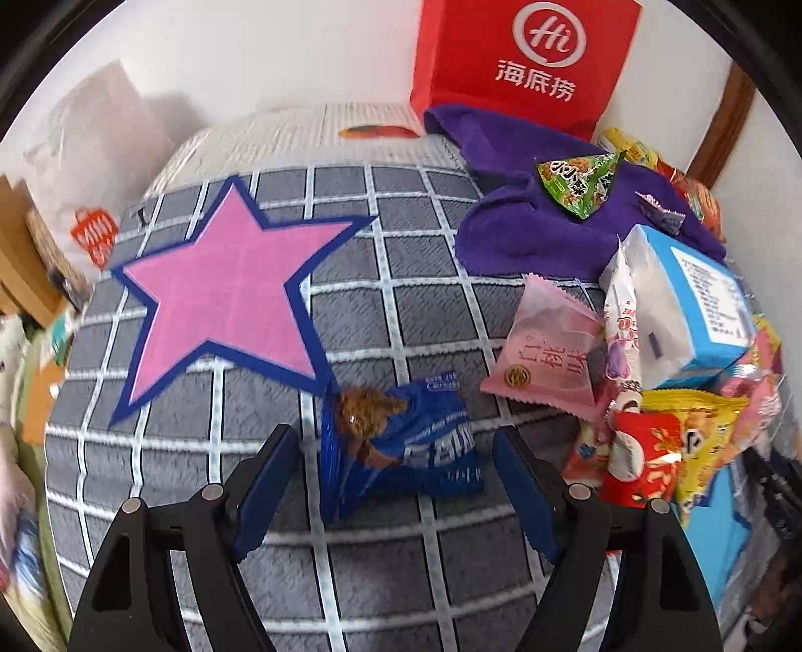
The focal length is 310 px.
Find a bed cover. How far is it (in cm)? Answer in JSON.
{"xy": [421, 574], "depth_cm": 9.5}
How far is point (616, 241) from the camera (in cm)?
15.1
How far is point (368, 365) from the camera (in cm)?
13.5
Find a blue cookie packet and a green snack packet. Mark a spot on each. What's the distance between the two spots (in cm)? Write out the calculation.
Blue cookie packet: at (424, 451), depth ≈ 10.4 cm
Green snack packet: at (580, 182), depth ≈ 18.7 cm
Gap in the image plane ≈ 21.8 cm
Depth gap = 18.7 − 10.4 = 8.3 cm
Straight-line distance = √(gap in the image plane² + depth gap²) = √(21.8² + 8.3²) = 23.3 cm
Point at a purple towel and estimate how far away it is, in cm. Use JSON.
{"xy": [516, 229], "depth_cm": 14.9}
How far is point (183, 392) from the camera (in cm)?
11.8
